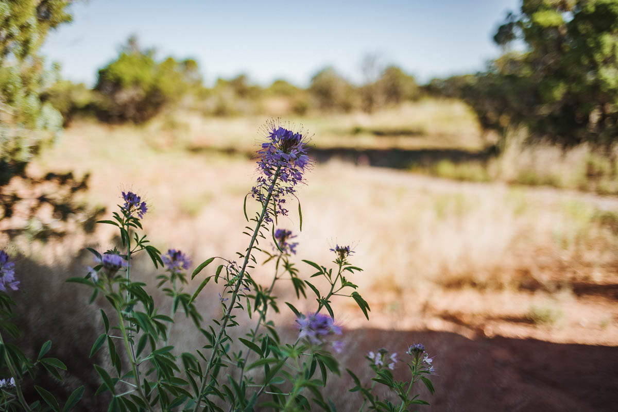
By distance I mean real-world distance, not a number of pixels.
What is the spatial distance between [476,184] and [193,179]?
867 cm

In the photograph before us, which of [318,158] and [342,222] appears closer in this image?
[342,222]

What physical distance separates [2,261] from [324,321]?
125cm

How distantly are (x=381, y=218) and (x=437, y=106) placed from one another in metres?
23.1

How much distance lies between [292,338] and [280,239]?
6.33ft

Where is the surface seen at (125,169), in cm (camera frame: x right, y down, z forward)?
(-470, -93, 748)

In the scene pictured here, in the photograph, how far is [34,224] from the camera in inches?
109

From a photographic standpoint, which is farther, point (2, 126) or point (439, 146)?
point (439, 146)

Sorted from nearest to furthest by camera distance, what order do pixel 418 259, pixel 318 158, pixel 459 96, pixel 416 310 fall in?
pixel 416 310, pixel 418 259, pixel 459 96, pixel 318 158

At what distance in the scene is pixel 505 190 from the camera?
8141mm

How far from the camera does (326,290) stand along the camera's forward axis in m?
3.93

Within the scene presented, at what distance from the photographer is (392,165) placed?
1238 cm

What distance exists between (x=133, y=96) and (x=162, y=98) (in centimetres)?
112

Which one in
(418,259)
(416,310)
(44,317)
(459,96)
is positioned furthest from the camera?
(459,96)

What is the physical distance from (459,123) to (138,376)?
22.7 metres

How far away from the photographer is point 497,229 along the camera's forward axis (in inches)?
219

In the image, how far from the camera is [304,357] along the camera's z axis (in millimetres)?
2428

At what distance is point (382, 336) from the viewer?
3041mm

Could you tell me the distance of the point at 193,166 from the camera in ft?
30.8

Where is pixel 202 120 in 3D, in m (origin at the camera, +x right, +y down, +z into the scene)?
(-6.95, -5.54, 18.95)

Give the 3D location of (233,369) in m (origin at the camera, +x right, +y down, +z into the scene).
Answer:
(-0.60, 1.30, 2.32)

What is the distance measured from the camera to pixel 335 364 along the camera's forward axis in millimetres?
930

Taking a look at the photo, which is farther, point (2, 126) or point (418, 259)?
point (418, 259)
